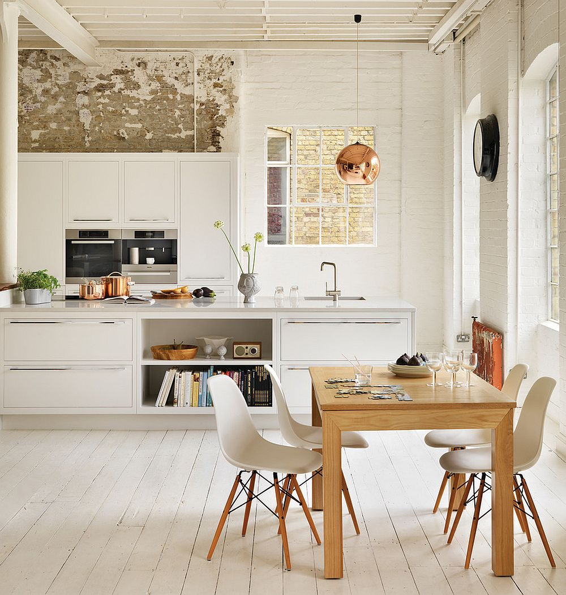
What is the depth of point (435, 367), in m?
3.393
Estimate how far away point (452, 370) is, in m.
3.350
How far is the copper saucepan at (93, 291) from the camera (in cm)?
582.8
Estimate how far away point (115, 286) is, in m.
5.871
